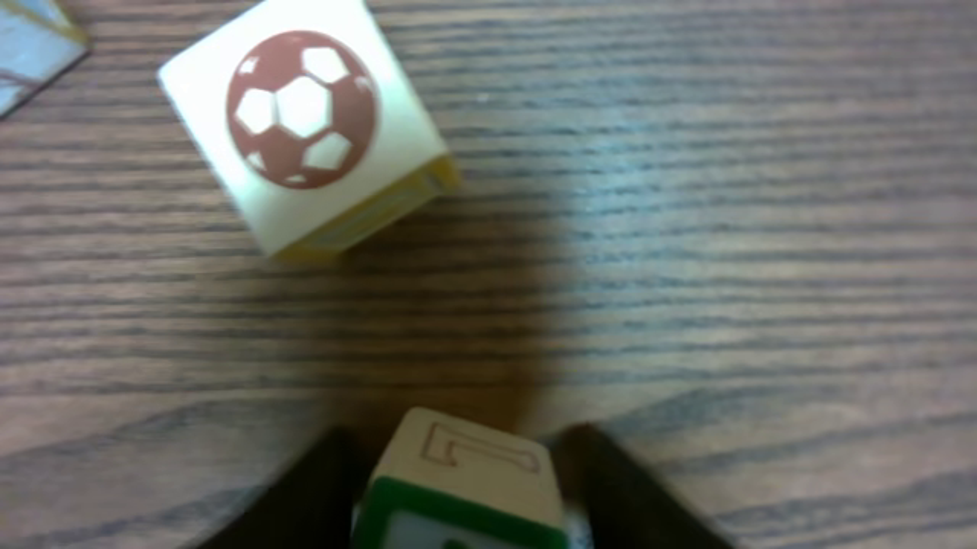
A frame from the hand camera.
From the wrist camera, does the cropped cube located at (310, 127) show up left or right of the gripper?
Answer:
Confirmed: left.
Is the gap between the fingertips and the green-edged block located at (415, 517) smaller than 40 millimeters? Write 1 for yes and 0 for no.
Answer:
1
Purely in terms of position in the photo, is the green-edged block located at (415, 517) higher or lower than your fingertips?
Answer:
The green-edged block located at (415, 517) is lower in the photo.
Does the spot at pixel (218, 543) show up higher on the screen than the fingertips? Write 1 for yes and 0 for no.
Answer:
0.
